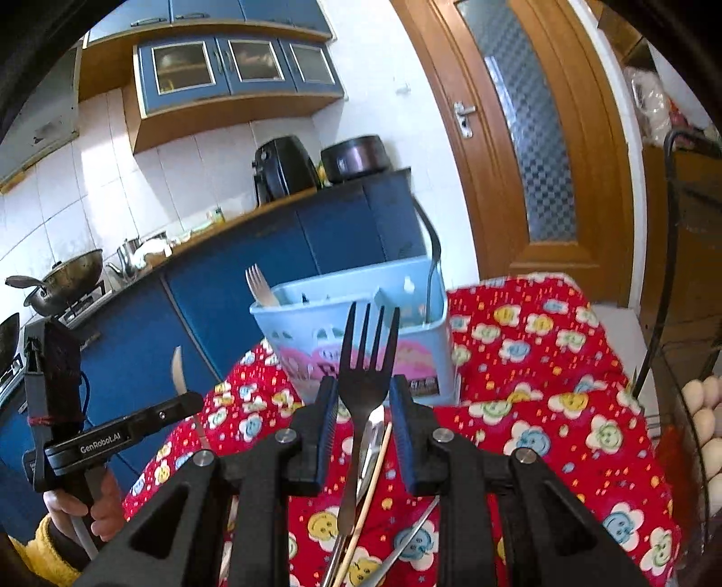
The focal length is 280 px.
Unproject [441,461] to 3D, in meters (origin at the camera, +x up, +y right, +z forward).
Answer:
(-0.043, 0.023, 0.071)

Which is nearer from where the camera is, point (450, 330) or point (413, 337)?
point (413, 337)

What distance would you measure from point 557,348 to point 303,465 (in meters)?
0.305

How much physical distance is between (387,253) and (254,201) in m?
0.707

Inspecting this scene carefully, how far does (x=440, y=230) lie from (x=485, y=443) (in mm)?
1381

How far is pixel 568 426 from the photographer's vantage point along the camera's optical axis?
0.549 ft

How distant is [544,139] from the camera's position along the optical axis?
82.4 centimetres

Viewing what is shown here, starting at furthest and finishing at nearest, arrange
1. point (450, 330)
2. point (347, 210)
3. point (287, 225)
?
point (347, 210) > point (287, 225) > point (450, 330)

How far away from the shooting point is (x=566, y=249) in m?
1.026

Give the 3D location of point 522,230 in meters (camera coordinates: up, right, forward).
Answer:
(0.399, 0.765, 1.120)

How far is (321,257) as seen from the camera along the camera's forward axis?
0.931m

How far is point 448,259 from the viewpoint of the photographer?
1.481m

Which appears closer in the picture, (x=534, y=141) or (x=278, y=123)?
(x=534, y=141)

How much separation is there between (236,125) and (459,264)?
4.647 feet

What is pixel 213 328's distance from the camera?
0.654 m

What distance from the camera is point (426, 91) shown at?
3.270ft

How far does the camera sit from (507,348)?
0.298 metres

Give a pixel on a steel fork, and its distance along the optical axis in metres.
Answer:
[365, 387], 0.120 metres

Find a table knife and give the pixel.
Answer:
(370, 433)
